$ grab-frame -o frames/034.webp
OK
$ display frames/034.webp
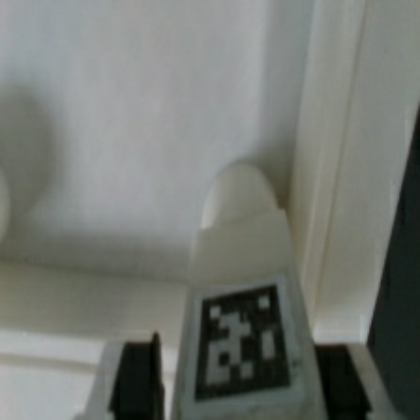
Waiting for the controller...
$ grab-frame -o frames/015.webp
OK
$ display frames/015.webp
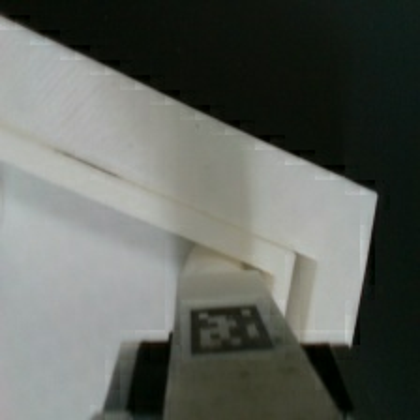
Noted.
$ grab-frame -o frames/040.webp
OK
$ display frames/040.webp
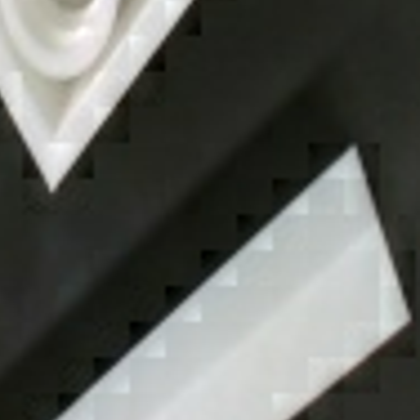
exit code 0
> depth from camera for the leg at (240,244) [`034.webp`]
85 mm.
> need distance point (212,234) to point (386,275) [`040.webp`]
55 mm.
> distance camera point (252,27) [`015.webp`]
134 mm.
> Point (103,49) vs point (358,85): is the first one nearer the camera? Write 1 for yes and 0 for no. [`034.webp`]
0
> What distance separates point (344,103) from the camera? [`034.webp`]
91 mm.
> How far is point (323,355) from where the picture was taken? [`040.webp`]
207 mm.
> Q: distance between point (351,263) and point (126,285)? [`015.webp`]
100 mm.
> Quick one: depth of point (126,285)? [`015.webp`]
141 mm.
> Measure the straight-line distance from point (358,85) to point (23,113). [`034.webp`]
125 mm.
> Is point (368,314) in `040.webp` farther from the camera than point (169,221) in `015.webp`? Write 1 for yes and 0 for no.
1
